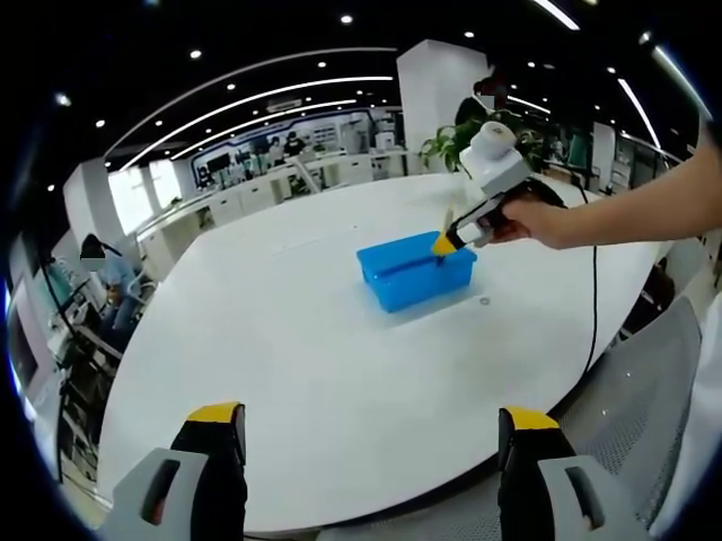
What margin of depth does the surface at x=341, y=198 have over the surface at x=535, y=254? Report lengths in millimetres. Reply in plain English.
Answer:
The additional distance from the camera to the surface at x=341, y=198, beyond the surface at x=535, y=254, is 476 mm.
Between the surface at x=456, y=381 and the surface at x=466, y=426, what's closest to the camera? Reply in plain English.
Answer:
Looking at the surface at x=456, y=381 and the surface at x=466, y=426, the camera sits closer to the surface at x=466, y=426.
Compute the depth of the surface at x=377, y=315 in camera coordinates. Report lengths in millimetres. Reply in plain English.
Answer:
Relative to the camera, the surface at x=377, y=315 sits at a depth of 352 mm.
